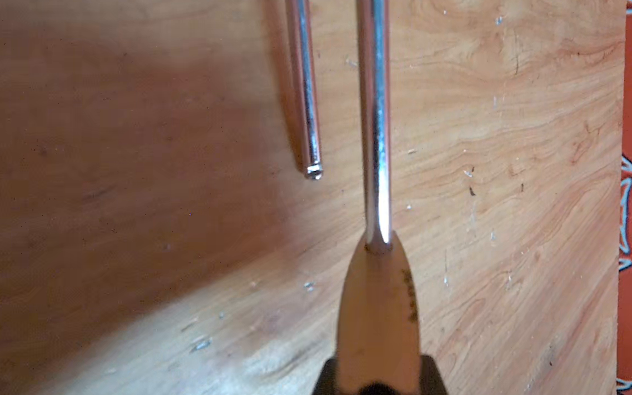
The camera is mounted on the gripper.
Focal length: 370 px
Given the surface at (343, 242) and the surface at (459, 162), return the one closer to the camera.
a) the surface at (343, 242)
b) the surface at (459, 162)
a) the surface at (343, 242)
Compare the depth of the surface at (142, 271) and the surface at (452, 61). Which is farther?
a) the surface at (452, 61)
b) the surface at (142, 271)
a) the surface at (452, 61)
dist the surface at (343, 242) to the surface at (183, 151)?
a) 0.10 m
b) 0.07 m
b) 0.07 m
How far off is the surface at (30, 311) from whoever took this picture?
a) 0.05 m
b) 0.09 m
b) 0.09 m
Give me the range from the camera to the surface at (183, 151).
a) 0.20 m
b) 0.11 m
b) 0.11 m
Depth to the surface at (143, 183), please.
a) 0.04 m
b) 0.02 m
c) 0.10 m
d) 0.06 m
c) 0.10 m
